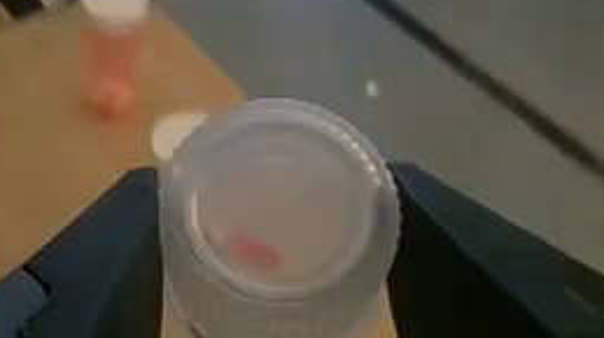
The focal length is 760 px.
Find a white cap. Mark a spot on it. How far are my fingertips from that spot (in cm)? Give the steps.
Where the fingertips would meet: pixel (281, 198), depth: about 10.9 cm
White cap: pixel (115, 1), depth: about 31.0 cm
Forward = object depth - fingertip depth = 31.0 - 10.9 = 20.1 cm
Right of the fingertips: about -4.8 cm
Down from the fingertips: about -4.7 cm
Distance = sqrt(forward^2 + right^2 + down^2) = sqrt(20.1^2 + (-4.8)^2 + (-4.7)^2) = 21.2 cm
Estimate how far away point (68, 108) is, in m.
0.343
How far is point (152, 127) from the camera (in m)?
0.339
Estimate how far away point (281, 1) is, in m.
2.028
